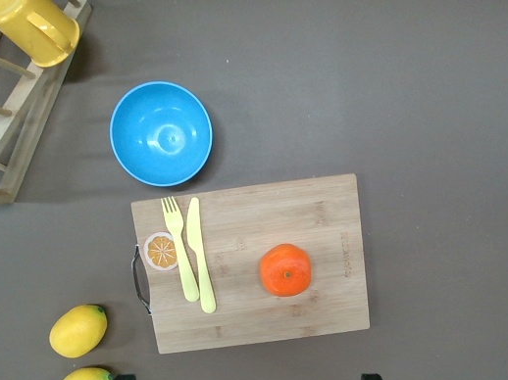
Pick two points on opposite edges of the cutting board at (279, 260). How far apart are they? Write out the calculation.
Actual size ~ 32.1 cm
Edges: (147, 277), (362, 251)
Size in pixels = sqrt((362 - 147)**2 + (277 - 251)**2) = 217 px
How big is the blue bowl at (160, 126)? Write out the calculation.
Actual size ~ 13.4 cm
Edges: (123, 96), (198, 170)
Size in pixels = sqrt((198 - 123)**2 + (170 - 96)**2) = 105 px
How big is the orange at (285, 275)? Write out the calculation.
Actual size ~ 7.2 cm
Edges: (285, 244), (285, 296)
Size in pixels = 296 - 244 = 52 px
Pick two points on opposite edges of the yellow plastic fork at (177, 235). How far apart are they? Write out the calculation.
Actual size ~ 15.7 cm
Edges: (168, 197), (194, 301)
Size in pixels = sqrt((194 - 168)**2 + (301 - 197)**2) = 107 px
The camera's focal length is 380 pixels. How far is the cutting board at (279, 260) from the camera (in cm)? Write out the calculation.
Distance from the camera = focal length * actual size / size in pixels = 380 * 32.1 / 217 = 56.2 cm
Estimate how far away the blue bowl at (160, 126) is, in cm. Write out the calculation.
Distance from the camera = focal length * actual size / size in pixels = 380 * 13.4 / 105 = 48.5 cm
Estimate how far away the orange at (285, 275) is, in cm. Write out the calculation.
Distance from the camera = focal length * actual size / size in pixels = 380 * 7.2 / 52 = 52.6 cm
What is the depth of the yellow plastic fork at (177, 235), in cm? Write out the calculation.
Distance from the camera = focal length * actual size / size in pixels = 380 * 15.7 / 107 = 55.8 cm
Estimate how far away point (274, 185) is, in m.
0.547
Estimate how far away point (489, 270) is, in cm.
57.9
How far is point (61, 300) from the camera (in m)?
0.580
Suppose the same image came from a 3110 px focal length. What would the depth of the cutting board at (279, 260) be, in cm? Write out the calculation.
Distance from the camera = focal length * actual size / size in pixels = 3110 * 32.1 / 217 = 460.1 cm
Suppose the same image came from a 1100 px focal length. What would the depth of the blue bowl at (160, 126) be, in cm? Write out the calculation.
Distance from the camera = focal length * actual size / size in pixels = 1100 * 13.4 / 105 = 140.4 cm
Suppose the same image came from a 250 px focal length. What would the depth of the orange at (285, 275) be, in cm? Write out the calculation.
Distance from the camera = focal length * actual size / size in pixels = 250 * 7.2 / 52 = 34.6 cm
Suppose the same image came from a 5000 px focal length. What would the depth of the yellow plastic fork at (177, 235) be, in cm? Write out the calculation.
Distance from the camera = focal length * actual size / size in pixels = 5000 * 15.7 / 107 = 733.6 cm
